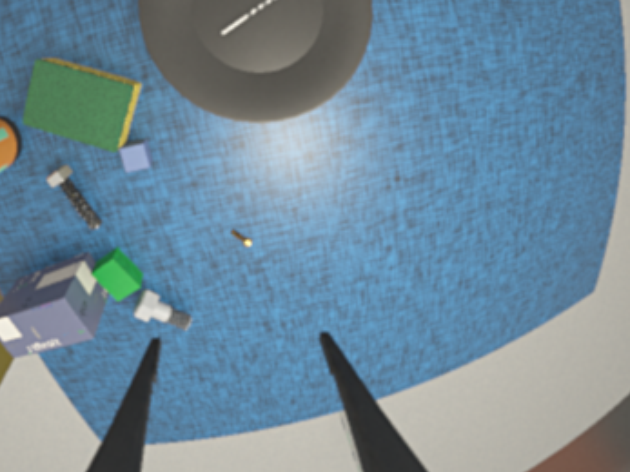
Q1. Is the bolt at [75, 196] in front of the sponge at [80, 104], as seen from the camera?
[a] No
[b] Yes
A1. a

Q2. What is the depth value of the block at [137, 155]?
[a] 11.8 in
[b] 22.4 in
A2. a

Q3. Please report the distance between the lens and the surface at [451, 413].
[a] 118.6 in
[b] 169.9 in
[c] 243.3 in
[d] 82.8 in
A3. d

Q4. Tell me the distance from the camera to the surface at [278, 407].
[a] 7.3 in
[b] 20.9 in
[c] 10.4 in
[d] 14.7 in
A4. b

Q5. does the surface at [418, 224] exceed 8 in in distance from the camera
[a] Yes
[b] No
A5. a

